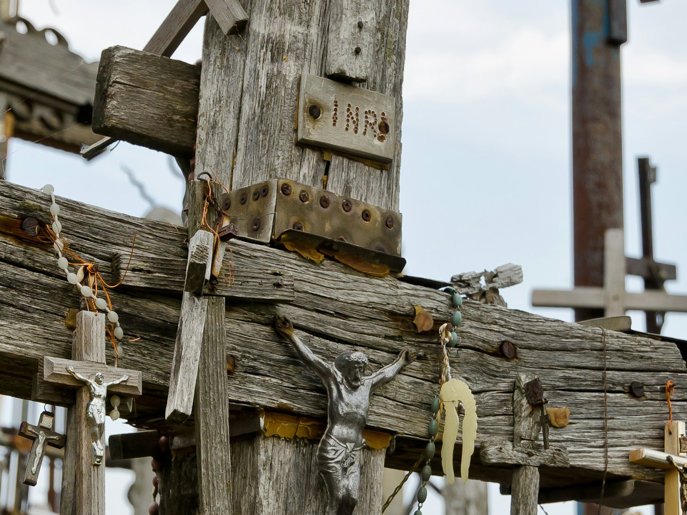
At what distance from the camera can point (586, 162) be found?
1255 cm

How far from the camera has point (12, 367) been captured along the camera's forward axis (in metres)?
3.82

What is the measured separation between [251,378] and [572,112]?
9.05 m

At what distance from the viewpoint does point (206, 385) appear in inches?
154

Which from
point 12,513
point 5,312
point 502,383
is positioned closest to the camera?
point 5,312

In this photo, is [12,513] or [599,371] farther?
[12,513]

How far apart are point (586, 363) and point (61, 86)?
21.0 ft

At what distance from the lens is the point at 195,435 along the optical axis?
398 cm

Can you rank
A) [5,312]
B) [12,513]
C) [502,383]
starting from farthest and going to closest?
[12,513]
[502,383]
[5,312]

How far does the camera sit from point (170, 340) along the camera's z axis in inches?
160

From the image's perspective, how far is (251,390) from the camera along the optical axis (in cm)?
403

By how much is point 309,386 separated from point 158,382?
36 centimetres

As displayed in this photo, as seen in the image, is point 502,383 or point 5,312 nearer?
point 5,312

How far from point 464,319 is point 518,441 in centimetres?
33

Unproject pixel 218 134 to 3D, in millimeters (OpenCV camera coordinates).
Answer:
(-293, -287, 4273)

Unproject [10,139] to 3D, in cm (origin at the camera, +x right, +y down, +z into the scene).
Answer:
(-218, -77, 1188)

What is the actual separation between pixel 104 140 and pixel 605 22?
881 cm

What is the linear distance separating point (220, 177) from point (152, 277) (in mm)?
345

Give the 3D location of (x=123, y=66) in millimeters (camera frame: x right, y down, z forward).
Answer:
(-513, -444, 4241)

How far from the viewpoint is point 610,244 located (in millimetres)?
11793

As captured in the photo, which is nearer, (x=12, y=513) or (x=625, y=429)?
(x=625, y=429)

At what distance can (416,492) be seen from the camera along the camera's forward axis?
4.24 metres

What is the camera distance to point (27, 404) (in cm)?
765
